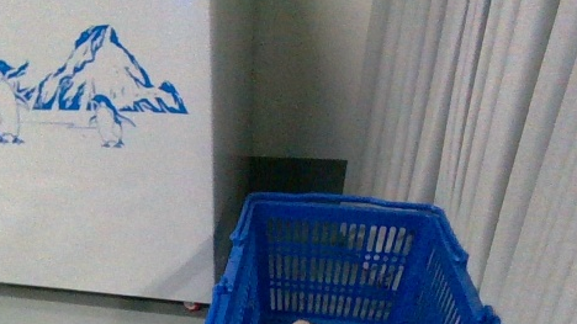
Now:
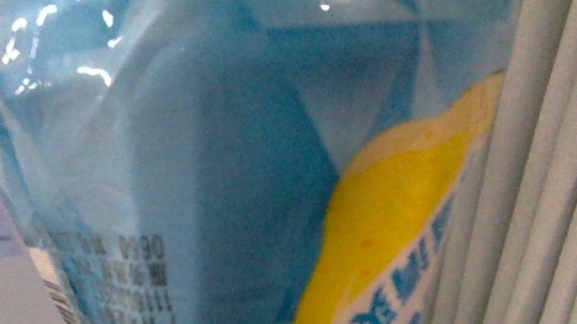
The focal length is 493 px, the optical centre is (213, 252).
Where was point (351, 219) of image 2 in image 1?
out of view
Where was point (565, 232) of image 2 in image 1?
out of view
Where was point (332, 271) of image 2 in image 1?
out of view
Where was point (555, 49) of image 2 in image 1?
out of view
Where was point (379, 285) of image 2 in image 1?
out of view
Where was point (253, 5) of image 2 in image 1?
out of view
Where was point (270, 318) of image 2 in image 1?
out of view
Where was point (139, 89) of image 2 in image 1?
out of view
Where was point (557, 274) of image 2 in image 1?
out of view
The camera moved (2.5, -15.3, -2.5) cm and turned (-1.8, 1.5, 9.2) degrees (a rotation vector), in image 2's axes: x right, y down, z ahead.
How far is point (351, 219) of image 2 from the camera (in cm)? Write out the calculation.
Match in image 1: out of view, so can't triangulate
Estimated depth ≈ 6.1 cm
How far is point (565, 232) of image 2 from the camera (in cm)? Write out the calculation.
Match in image 1: out of view, so can't triangulate
Estimated depth ≈ 39.2 cm
